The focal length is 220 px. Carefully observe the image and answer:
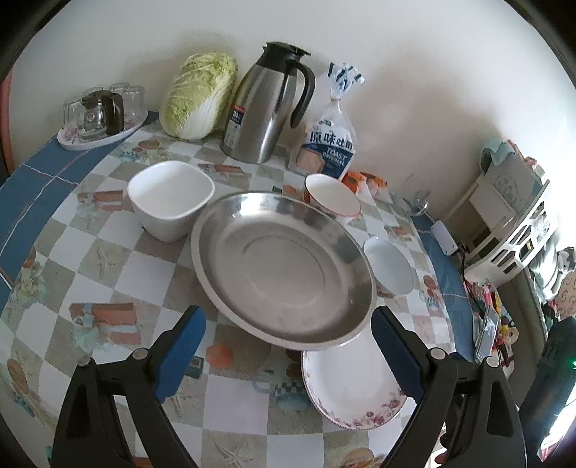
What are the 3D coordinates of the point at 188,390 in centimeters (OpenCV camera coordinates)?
(-10.0, 14.6, 17.5)

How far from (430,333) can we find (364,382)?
210 mm

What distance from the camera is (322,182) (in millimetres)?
412

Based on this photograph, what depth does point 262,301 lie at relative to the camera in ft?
0.79

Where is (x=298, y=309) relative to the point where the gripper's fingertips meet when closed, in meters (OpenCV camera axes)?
(0.014, 0.039, 0.125)

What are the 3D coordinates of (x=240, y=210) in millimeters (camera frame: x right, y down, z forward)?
(-66, -52, 304)

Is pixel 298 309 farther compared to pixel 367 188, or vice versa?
pixel 367 188

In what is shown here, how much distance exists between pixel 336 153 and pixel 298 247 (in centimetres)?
26.4

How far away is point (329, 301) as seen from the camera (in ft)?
0.91

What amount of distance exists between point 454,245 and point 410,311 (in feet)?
1.25

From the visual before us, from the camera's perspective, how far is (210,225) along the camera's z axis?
251 mm

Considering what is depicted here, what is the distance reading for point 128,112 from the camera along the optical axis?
1.285 ft

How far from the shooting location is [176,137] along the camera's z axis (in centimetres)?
43.3

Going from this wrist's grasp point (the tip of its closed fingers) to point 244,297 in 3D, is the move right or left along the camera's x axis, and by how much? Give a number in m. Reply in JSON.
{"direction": "left", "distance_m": 0.046}

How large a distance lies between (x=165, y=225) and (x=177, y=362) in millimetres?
199

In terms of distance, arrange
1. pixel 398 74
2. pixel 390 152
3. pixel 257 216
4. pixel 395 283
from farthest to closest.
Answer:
pixel 390 152, pixel 398 74, pixel 395 283, pixel 257 216

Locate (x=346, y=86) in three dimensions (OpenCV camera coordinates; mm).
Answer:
(143, -388, 415)

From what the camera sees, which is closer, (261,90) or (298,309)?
(298,309)

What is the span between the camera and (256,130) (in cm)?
41.4

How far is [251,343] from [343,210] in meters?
0.26

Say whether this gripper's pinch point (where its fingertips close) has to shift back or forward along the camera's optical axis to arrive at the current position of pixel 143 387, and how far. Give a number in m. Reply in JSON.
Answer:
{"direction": "back", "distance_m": 0.081}

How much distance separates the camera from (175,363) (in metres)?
0.07

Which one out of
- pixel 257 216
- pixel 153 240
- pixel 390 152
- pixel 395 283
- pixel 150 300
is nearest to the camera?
pixel 150 300

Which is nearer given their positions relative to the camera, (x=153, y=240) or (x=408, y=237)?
(x=153, y=240)

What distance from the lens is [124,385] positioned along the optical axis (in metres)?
0.05

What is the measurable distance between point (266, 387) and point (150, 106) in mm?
742

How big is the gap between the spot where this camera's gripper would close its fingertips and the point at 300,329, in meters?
0.12
